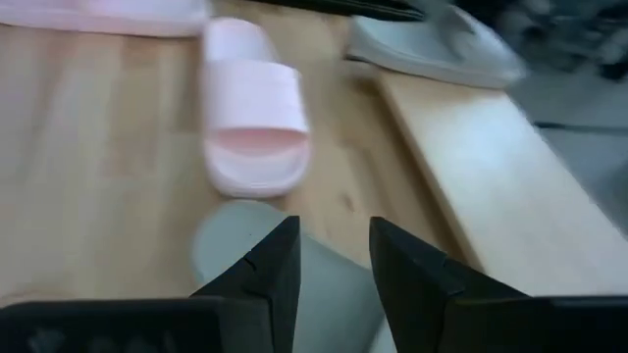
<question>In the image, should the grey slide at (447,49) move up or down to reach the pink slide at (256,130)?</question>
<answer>down</answer>
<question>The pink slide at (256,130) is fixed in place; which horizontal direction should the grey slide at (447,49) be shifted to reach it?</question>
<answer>left</answer>
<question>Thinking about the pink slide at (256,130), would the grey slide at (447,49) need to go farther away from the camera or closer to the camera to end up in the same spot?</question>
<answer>closer</answer>
